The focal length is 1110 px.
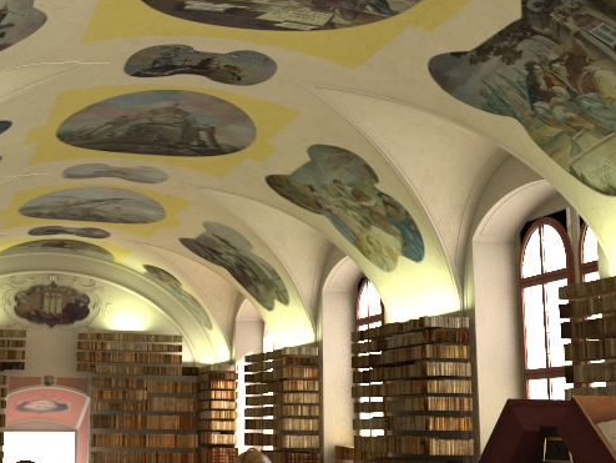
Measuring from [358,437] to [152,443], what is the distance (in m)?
13.7

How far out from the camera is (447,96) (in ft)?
55.0

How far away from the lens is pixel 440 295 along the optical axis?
2145 cm

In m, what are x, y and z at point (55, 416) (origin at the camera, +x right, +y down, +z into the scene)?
(-8.53, 6.25, 37.02)

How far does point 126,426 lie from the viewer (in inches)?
1371

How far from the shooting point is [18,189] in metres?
25.1

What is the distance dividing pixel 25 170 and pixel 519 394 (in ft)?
36.2

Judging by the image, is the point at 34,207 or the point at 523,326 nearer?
the point at 523,326

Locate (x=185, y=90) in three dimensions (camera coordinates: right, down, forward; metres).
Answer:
(-2.11, -2.43, 18.85)

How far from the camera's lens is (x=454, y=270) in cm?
2080

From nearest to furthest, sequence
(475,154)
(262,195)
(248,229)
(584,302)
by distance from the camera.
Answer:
(584,302) < (475,154) < (262,195) < (248,229)

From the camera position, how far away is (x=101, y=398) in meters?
34.6

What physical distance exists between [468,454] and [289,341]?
34.4ft

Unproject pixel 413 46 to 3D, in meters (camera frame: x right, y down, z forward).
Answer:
(1.48, -2.61, 15.73)

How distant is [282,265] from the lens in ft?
90.5

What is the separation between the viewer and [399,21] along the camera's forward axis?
1514cm

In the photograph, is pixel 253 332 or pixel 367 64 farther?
pixel 253 332

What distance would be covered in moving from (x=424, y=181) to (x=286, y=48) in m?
4.55

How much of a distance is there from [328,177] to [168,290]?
53.0 ft

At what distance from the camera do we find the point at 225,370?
34728 millimetres

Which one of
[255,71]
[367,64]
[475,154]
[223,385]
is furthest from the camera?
[223,385]

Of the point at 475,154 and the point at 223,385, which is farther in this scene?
the point at 223,385

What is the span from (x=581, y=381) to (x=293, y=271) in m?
12.9
